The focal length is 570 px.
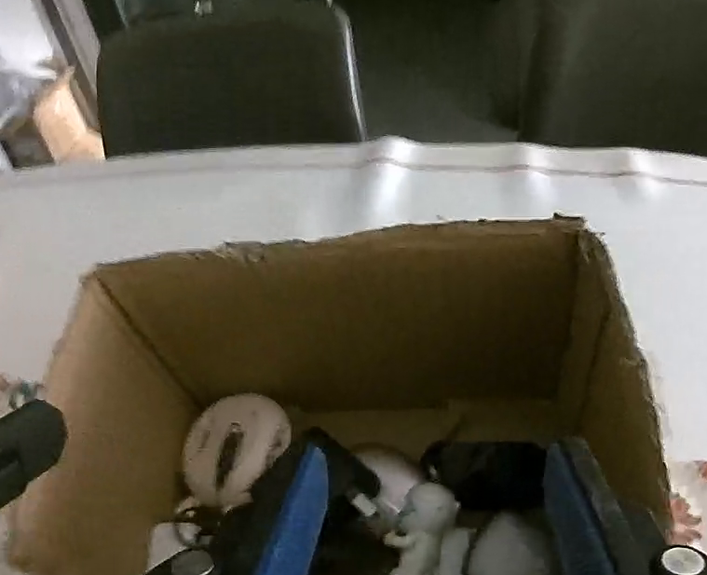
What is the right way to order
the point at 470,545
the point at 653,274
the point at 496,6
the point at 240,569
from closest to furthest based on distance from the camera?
the point at 240,569 < the point at 470,545 < the point at 653,274 < the point at 496,6

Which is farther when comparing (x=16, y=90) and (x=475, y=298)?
(x=16, y=90)

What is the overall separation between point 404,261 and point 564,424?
142 millimetres

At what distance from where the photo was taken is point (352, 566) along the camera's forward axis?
0.866ft

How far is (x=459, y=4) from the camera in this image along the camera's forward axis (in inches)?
93.80

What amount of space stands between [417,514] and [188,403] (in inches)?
6.46

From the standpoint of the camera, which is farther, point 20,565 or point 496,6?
point 496,6

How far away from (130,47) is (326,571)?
24.65 inches

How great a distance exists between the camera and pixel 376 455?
0.306 m

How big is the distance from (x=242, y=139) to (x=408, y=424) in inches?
16.24

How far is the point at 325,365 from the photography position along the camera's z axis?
1.017ft

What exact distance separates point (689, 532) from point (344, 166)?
419 millimetres

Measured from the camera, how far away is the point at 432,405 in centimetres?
33.8

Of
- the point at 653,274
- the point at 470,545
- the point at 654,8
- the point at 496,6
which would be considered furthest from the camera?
the point at 496,6

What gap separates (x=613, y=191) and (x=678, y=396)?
0.656 ft

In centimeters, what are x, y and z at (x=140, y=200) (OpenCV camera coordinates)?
(-22.8, -9.1, 57.6)

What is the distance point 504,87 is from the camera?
159.9 cm

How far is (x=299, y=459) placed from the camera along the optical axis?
0.349 ft

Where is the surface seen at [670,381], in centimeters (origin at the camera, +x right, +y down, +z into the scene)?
(20.0, 6.0, 32.2)

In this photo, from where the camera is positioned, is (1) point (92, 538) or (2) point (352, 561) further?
(2) point (352, 561)

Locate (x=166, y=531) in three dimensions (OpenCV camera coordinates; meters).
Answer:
(-0.102, 0.126, 0.273)

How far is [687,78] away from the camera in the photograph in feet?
1.795

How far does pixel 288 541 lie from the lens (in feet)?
0.291
